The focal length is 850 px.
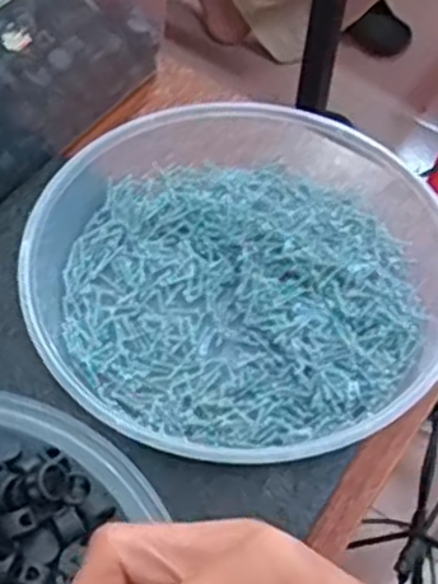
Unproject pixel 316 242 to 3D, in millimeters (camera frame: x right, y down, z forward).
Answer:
(54, -28, 473)

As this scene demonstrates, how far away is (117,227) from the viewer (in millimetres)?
487

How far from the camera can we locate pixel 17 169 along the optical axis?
20.05 inches

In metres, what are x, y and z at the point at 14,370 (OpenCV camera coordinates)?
(-0.106, 0.041, 0.444)

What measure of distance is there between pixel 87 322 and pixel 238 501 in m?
0.12

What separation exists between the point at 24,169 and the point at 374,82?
3.237ft

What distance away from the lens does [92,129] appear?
0.56m

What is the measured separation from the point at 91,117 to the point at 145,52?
59mm

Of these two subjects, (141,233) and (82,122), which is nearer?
(141,233)

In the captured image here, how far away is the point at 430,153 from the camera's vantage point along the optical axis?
4.596 ft

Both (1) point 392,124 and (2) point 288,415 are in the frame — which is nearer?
(2) point 288,415

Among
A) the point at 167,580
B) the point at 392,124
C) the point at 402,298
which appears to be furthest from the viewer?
the point at 392,124

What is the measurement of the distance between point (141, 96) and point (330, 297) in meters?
0.21

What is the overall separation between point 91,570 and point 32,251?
0.21 m

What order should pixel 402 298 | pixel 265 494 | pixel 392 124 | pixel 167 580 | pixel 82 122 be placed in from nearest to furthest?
pixel 167 580
pixel 265 494
pixel 402 298
pixel 82 122
pixel 392 124

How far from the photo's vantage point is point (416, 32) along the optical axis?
1.44 metres

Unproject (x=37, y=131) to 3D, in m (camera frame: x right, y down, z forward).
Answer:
(-0.109, -0.096, 0.511)

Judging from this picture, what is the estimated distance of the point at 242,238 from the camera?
478 mm

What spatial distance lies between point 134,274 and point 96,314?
1.34 inches

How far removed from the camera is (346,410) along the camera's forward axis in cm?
42.1

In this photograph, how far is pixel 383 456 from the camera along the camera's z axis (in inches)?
17.04

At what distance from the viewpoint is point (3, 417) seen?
0.41 metres

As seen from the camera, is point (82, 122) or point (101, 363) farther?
point (82, 122)
